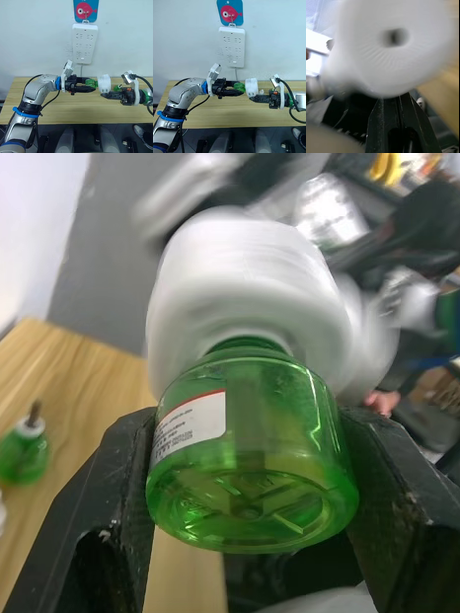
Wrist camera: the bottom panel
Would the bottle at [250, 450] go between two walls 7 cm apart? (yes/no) Yes
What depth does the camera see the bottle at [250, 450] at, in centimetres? 6.4
